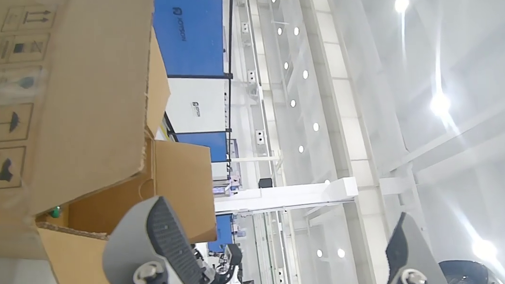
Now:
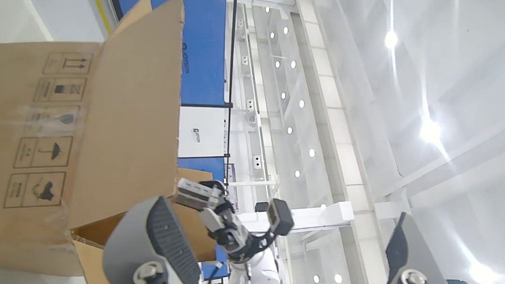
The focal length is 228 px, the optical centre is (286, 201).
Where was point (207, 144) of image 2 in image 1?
[207, 118]
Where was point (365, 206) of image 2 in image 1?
[369, 182]
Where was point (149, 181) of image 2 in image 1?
[116, 154]
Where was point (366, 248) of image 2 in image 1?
[370, 223]
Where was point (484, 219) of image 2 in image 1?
[491, 195]
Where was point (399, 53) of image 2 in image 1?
[409, 18]
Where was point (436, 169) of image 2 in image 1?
[445, 143]
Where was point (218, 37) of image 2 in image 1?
[215, 0]
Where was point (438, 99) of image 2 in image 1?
[450, 69]
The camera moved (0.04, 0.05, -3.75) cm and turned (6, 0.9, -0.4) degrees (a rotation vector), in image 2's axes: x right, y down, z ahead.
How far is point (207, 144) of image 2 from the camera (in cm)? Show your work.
In image 1: (207, 118)
Lens distortion: small
Without the rotation = (207, 118) rotated by (-6, -0.9, 0.4) degrees = (206, 143)
Parallax in x = 206 - 207 = -1 px, too small to triangulate
Depth ≈ 379.4 cm
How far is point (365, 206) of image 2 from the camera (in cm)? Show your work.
In image 1: (369, 182)
Lens distortion: small
Without the rotation = (369, 182) rotated by (-6, -0.9, 0.4) degrees = (365, 207)
Parallax in y = 207 - 206 = 1 px, too small to triangulate
Depth ≈ 508.1 cm
